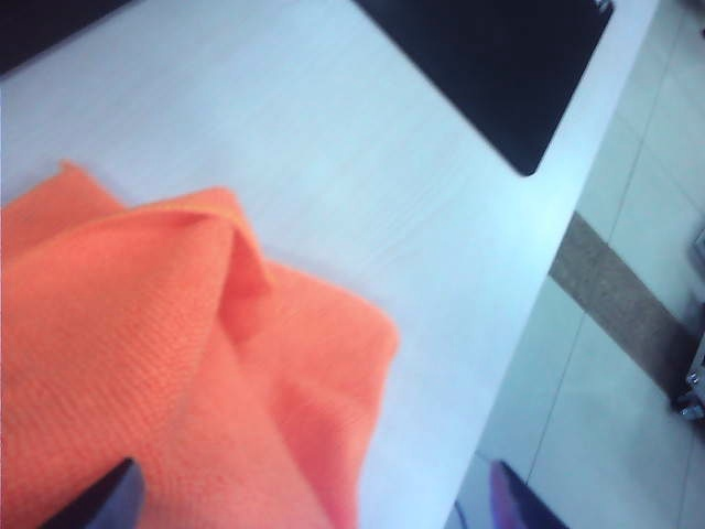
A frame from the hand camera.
Estimate depth: pixel (x=690, y=110). (Unit: m) Tell me briefly.
About 2.38 metres.
Say which is nearer to the lens: pixel (x=687, y=398) or pixel (x=191, y=159). Tell me briefly.
Should be pixel (x=191, y=159).
Which one is more distant from the lens: pixel (x=481, y=483) or pixel (x=465, y=176)? Answer in a sentence.
Pixel (x=481, y=483) lies farther out.
Quick one: depth of pixel (x=576, y=237) in m? Tell me briefly.
About 1.65 metres.
Determine whether pixel (x=674, y=370) is located at a distance greater than 3 metres from the camera. (yes/no)
No.
Could you tell me how far apart pixel (x=191, y=159) and pixel (x=674, y=370) really are in m? Tell me briefly.
About 1.94 metres.
